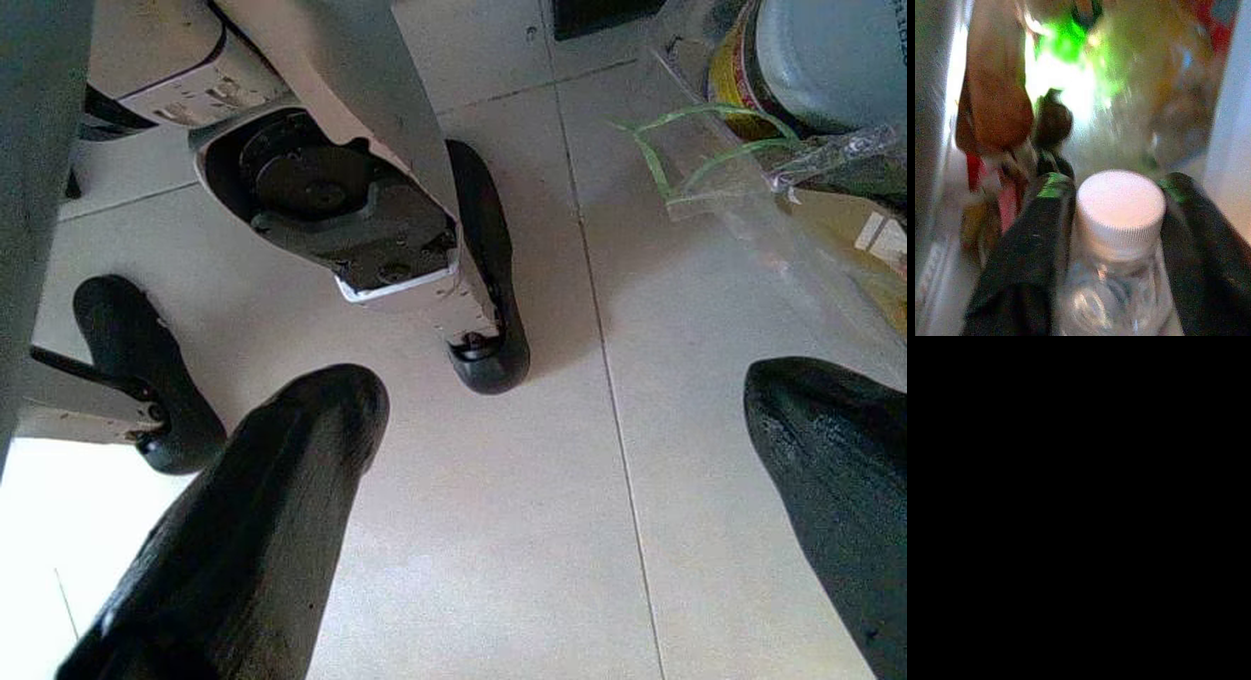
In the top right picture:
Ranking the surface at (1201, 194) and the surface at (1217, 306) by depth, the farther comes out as the surface at (1201, 194).
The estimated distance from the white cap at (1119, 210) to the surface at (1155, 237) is 1.4 centimetres.
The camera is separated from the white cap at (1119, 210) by 8.4 centimetres.
